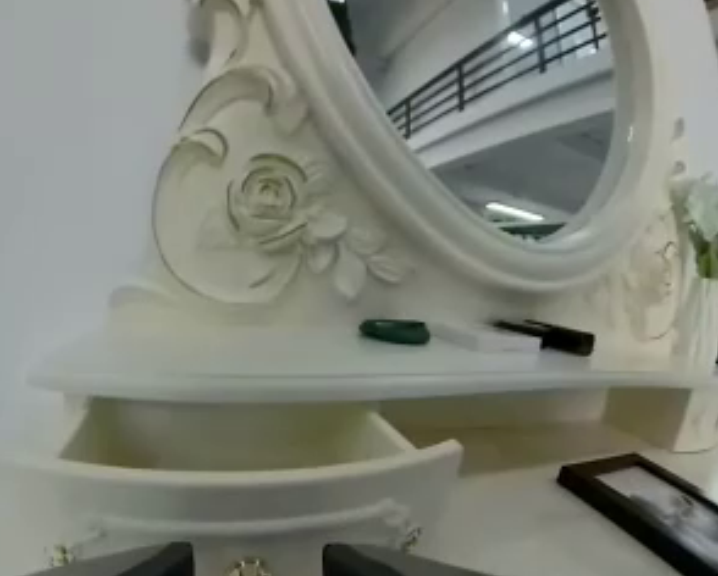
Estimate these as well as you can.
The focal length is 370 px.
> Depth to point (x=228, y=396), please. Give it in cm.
14.0cm
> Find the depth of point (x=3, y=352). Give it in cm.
21.4cm
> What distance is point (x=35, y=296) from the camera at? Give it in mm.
224mm
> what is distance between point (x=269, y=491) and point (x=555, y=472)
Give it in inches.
11.1in
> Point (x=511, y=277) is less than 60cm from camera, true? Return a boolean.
True
